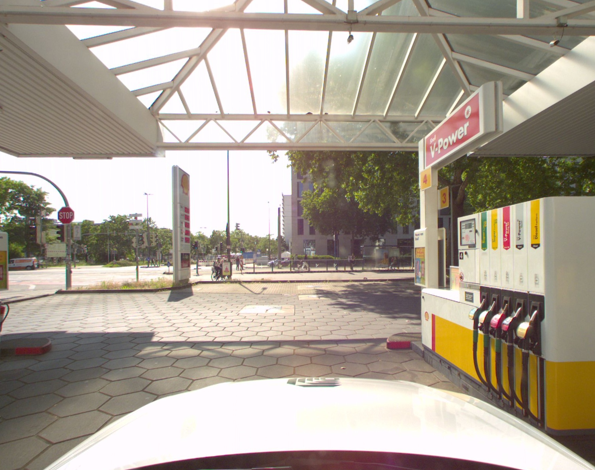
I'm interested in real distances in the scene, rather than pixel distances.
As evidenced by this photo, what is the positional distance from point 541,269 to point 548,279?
3.8 inches

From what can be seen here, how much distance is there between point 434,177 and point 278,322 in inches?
181

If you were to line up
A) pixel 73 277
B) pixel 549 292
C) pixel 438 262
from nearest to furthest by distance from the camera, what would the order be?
1. pixel 549 292
2. pixel 438 262
3. pixel 73 277

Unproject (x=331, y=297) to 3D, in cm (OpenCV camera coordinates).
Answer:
(133, 235, 1201)

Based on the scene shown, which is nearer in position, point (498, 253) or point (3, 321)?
point (498, 253)

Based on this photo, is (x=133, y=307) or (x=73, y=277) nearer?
(x=133, y=307)

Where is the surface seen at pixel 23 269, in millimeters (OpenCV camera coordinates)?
(-40516, 5072, 48789)

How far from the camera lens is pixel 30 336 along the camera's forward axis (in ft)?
21.1

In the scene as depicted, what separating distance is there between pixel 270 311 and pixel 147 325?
3.08 metres

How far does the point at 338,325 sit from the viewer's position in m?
7.01

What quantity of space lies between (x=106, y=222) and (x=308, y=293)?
81.3 metres

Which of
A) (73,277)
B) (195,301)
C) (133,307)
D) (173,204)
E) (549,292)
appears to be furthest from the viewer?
(73,277)

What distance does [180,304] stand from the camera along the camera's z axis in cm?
1037

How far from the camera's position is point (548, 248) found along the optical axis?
2.34 meters

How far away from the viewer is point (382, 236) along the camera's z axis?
67827mm

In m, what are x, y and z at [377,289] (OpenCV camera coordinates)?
(3.58, 2.43, 14.08)

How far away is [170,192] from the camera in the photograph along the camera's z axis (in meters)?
16.6

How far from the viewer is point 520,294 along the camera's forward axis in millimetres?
2497

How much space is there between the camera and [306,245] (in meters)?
68.3

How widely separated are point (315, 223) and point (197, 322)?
5049 cm

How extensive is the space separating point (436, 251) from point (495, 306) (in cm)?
213

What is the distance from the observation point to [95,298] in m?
12.2

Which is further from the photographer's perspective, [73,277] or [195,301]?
[73,277]
